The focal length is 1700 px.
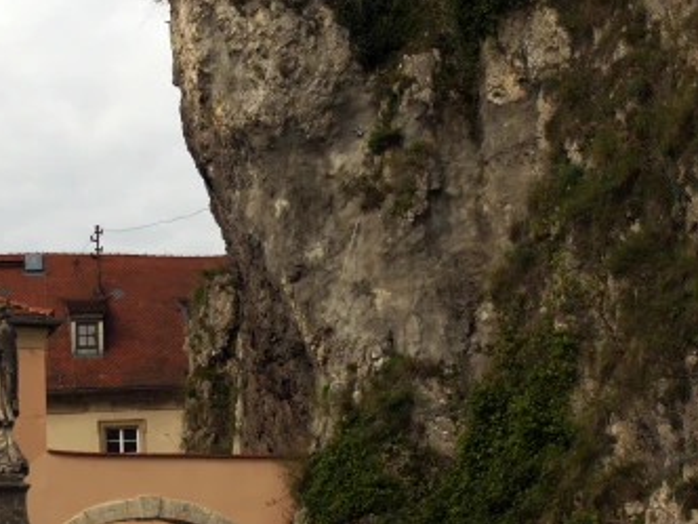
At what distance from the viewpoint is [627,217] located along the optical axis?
21.4m

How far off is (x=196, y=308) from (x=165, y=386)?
16.2 feet

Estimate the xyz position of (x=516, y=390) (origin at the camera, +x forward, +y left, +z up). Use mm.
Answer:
(22616, -2214, -1702)

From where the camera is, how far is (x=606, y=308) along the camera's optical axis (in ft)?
70.6

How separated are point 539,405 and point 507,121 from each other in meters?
4.73

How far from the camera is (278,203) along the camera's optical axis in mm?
26418

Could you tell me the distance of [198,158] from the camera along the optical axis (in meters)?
28.3

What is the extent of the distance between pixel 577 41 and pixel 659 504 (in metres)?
7.04

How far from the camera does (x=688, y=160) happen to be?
19.8 metres

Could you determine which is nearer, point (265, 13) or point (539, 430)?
point (539, 430)

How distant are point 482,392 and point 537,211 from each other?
2624 mm

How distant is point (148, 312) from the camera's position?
131 feet

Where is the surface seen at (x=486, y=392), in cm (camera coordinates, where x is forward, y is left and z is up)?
(2305, -186, -177)

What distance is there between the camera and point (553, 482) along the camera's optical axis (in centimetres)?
2144

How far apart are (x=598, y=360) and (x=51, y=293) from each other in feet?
70.2

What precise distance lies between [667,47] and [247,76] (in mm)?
7644

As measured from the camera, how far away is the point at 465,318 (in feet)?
80.2

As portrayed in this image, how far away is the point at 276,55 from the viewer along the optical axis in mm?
26205

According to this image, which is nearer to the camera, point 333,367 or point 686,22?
point 686,22

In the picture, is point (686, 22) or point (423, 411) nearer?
point (686, 22)

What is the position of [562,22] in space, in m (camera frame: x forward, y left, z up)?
(23.89, -2.98, 3.35)
